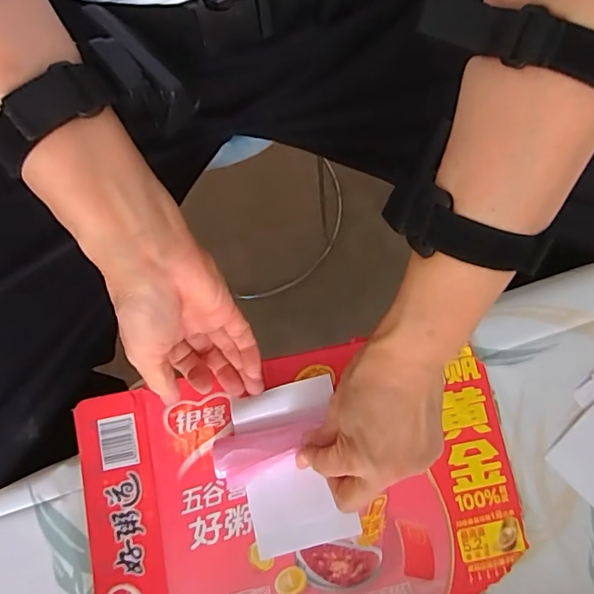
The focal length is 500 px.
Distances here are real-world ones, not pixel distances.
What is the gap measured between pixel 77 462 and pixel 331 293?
533 mm

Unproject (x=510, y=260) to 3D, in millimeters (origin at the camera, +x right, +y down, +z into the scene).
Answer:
(112, -19, 252)

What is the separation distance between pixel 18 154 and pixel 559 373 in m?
0.396

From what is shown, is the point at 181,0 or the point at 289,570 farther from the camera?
the point at 289,570

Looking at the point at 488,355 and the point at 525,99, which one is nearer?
the point at 525,99

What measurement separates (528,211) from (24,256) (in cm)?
34.3

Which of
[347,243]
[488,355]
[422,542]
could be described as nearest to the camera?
[422,542]

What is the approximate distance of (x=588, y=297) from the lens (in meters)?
0.399

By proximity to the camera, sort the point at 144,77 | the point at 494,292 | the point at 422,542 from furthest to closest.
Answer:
the point at 422,542 > the point at 144,77 > the point at 494,292

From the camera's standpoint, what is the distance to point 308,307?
2.829 feet

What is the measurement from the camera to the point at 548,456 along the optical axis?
1.208ft

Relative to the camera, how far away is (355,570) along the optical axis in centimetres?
35.4

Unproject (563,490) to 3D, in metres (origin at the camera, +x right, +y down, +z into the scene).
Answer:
(0.208, 0.151, 0.362)

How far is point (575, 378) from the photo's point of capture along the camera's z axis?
38.4cm

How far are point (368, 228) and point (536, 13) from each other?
2.191 feet

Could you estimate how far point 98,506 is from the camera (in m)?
0.378

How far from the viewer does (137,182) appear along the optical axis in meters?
0.286

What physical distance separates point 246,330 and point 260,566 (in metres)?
0.176

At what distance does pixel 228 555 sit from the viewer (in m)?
0.366

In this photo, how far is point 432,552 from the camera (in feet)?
1.162

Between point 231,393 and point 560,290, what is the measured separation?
0.933 ft

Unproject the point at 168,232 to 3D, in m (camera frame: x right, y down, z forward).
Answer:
(-0.071, -0.036, 0.292)

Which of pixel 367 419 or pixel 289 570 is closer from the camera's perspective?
pixel 367 419
